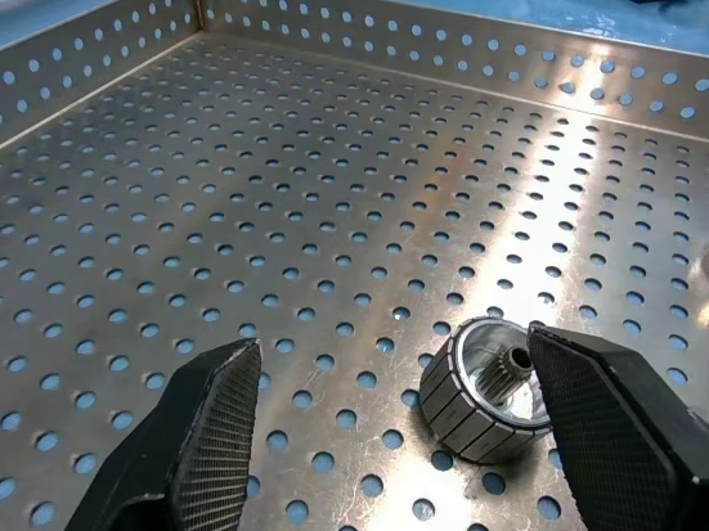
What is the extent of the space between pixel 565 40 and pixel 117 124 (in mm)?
262

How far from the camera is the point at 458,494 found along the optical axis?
15.0cm

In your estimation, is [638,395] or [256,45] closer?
[638,395]

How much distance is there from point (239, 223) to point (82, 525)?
187 mm

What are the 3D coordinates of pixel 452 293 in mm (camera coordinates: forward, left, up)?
(209, -40, -12)

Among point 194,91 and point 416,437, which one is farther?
point 194,91

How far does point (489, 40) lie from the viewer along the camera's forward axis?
30.7 cm

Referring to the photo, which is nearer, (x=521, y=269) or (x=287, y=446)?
(x=287, y=446)

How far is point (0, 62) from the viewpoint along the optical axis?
0.874 ft

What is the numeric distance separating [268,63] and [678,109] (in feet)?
0.832

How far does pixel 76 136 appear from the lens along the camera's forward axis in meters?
0.282

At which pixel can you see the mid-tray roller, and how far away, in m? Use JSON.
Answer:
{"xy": [488, 390], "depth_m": 0.147}

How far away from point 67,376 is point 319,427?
3.64 inches

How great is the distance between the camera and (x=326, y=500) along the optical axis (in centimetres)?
14.7

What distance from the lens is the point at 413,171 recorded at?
0.265 m

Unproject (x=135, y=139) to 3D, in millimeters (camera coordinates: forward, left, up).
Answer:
(284, 123, 71)

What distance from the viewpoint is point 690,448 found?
0.062 meters

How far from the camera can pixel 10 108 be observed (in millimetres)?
275
